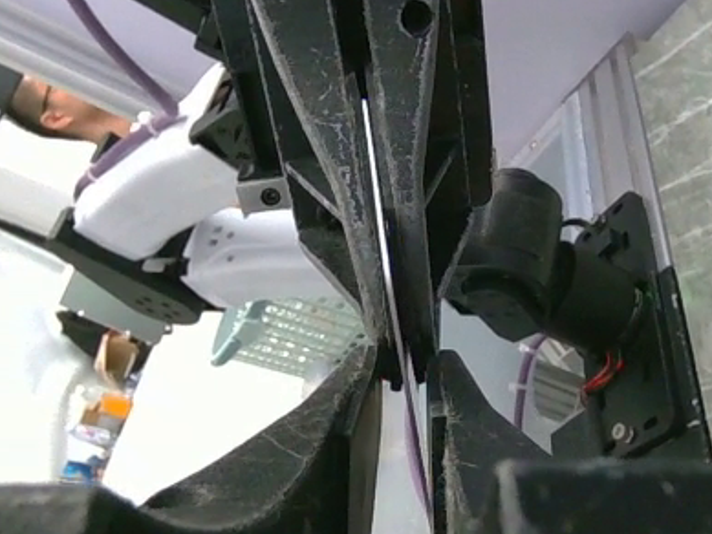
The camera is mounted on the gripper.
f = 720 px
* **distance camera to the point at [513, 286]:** 15.6 inches
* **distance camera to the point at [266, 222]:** 19.1 inches
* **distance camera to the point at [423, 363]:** 5.9 inches
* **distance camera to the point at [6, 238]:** 128.4 inches
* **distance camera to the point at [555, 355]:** 20.7 inches
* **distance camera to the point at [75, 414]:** 113.1 inches
